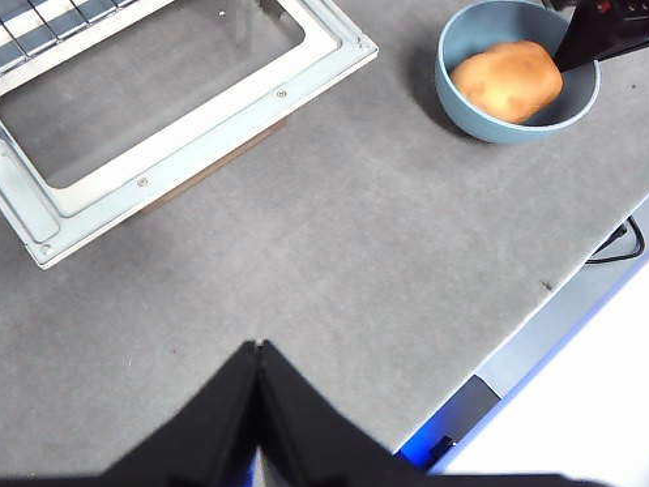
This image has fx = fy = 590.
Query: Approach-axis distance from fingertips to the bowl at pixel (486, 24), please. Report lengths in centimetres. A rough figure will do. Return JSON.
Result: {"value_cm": 40}
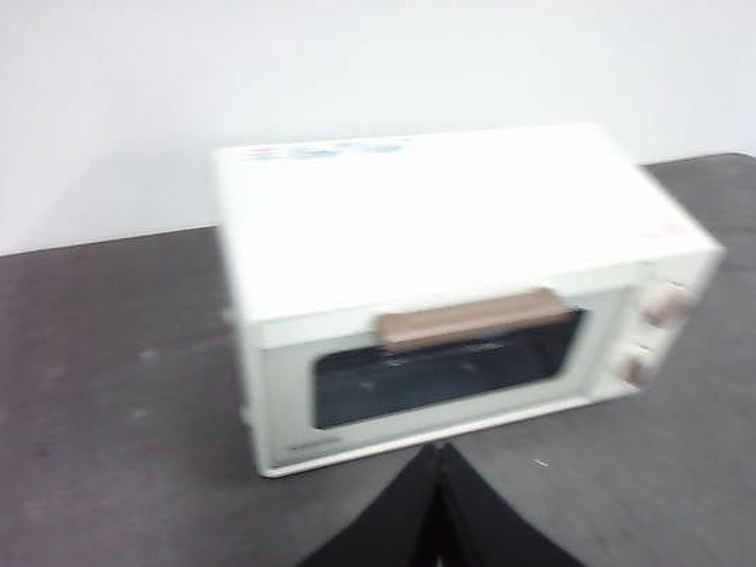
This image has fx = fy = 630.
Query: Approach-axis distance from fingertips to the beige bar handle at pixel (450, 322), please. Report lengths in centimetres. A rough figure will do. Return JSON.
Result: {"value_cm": 29}
